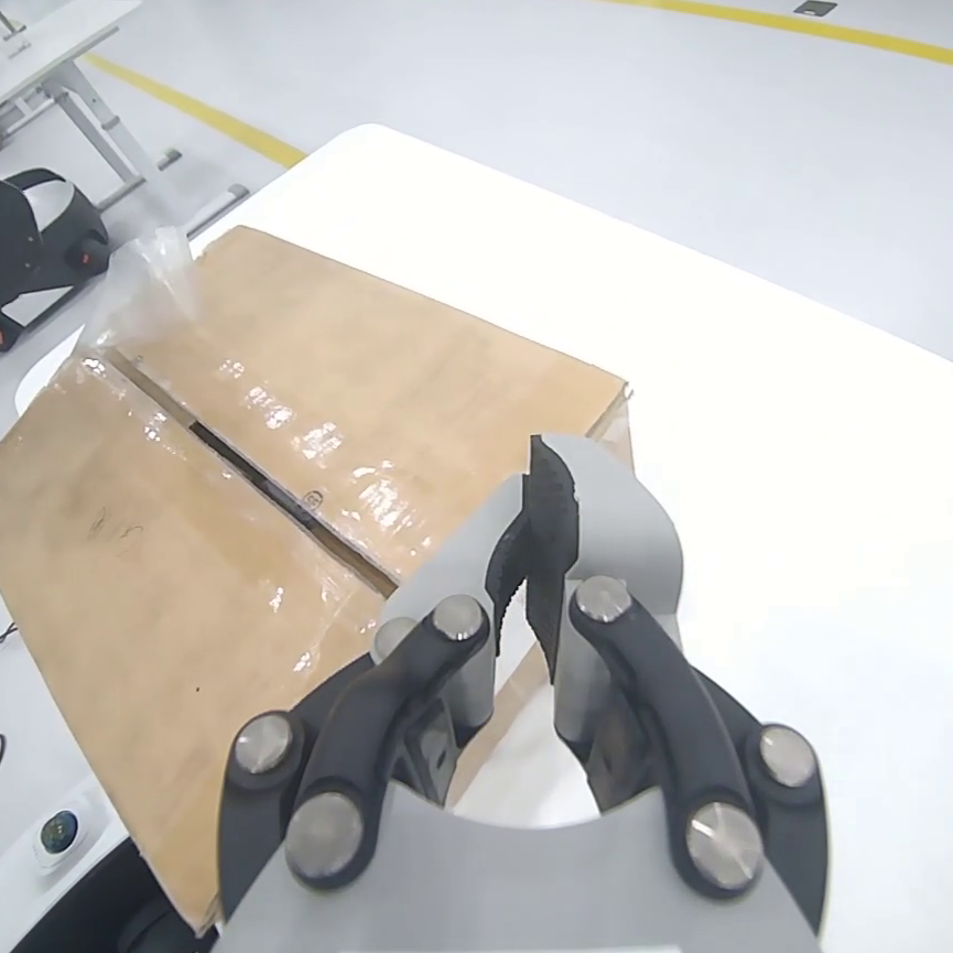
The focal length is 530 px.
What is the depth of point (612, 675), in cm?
7.6
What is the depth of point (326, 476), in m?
0.22
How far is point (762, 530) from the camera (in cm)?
33.5
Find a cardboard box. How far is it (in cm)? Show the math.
Location: (196, 523)
Edge pixels: (66, 721), (442, 305)
Apparent span = √((442 − 66)² + (721 − 305)²) = 561 px
Actual span ≈ 23.8 cm
Distance from the camera = focal length × actual span / apparent span = 530 × 23.8 / 561 = 22.5 cm
